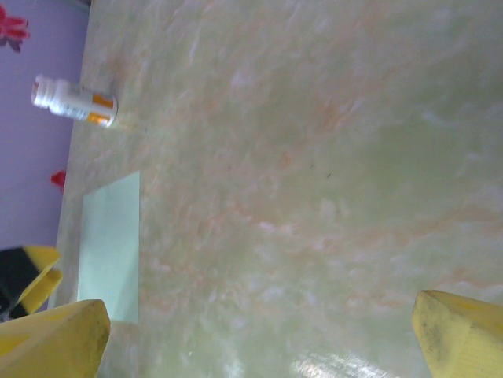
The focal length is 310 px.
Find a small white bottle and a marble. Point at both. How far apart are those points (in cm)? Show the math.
Small white bottle: pixel (67, 98), depth ≈ 43.5 cm
Marble: pixel (313, 142), depth ≈ 24.0 cm
Gap across the image ≈ 32.8 cm
Depth gap = 43.5 - 24.0 = 19.5 cm
Total distance = √(gap across the image² + depth gap²) = √(32.8² + 19.5²) = 38.2 cm
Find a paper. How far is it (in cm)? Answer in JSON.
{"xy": [111, 210], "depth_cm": 46.2}
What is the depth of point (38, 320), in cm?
7.7
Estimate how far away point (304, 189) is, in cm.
24.0
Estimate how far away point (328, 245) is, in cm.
22.1
